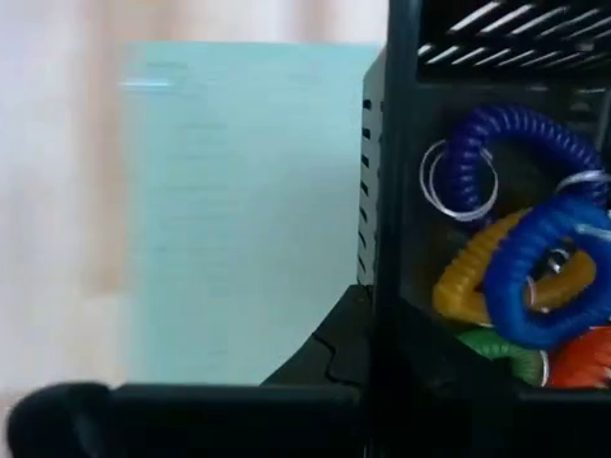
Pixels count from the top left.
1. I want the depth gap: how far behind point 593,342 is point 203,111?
0.056 m
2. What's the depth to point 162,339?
0.223 m
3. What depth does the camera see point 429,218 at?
0.175 m
